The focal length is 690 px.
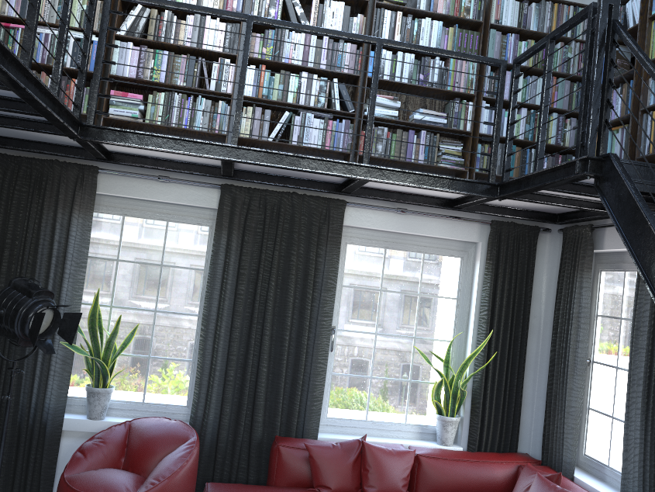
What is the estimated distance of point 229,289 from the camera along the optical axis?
5.00 meters

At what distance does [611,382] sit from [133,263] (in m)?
3.57

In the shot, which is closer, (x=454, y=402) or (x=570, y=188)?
(x=570, y=188)

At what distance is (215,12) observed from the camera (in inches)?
167

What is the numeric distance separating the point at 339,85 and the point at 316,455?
2.61 m

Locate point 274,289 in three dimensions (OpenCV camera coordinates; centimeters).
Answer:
(-39, 31, 506)

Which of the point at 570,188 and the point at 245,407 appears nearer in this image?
the point at 570,188

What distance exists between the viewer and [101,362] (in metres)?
4.83

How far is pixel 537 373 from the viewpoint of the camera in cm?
545

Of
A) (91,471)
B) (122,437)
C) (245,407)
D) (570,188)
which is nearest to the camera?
(570,188)

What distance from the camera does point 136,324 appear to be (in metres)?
5.16

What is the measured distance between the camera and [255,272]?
16.6ft

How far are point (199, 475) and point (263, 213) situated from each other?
1.91 meters

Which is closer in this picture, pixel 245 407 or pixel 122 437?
pixel 122 437

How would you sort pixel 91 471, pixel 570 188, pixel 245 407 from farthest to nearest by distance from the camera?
pixel 245 407
pixel 91 471
pixel 570 188

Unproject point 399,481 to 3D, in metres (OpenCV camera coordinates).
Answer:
(0.49, 1.58, 4.64)

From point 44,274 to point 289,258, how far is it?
169cm

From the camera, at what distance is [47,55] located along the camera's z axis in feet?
15.5

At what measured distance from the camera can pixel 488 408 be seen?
528 centimetres

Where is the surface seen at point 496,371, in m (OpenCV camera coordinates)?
(1.30, 0.96, 5.26)

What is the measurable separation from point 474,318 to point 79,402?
302cm

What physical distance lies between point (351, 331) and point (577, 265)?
69.5 inches

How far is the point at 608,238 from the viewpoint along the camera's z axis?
15.7 ft
